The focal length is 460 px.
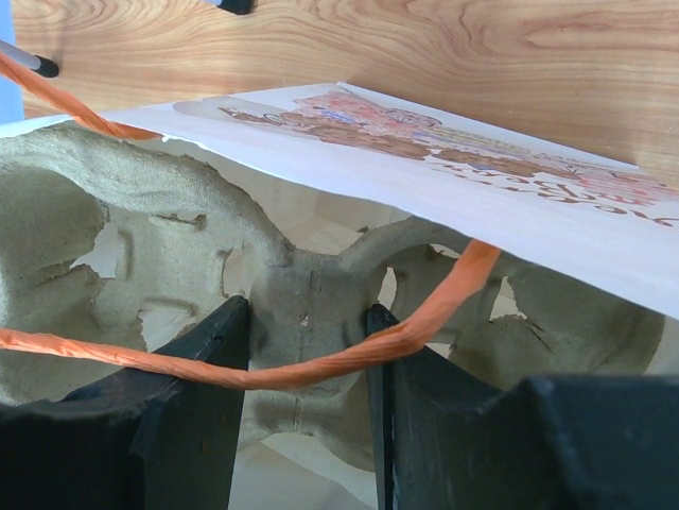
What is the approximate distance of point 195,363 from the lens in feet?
0.289

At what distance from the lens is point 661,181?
0.925ft

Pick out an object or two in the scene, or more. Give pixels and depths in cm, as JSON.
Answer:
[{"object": "orange handle", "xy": [326, 367], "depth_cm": 10.5}, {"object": "pulp carrier", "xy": [29, 234], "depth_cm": 13.0}]

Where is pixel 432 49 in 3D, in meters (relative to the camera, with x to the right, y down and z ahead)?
(0.065, -0.144, 0.319)

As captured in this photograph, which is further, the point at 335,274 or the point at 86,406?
the point at 335,274

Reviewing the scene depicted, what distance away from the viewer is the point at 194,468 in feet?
0.264

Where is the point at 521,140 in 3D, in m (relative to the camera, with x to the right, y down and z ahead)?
(0.117, -0.074, 0.296)

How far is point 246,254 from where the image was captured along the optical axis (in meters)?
0.129

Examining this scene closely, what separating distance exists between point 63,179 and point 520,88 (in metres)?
0.278

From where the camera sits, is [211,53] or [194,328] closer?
[194,328]

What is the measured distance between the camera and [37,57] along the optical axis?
1.529 ft

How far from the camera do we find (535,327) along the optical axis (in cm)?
13.9

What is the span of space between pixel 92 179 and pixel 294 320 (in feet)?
0.214

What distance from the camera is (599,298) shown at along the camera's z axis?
128mm

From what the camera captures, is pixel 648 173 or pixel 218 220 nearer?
pixel 218 220

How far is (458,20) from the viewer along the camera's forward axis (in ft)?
1.006

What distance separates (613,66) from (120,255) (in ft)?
0.964
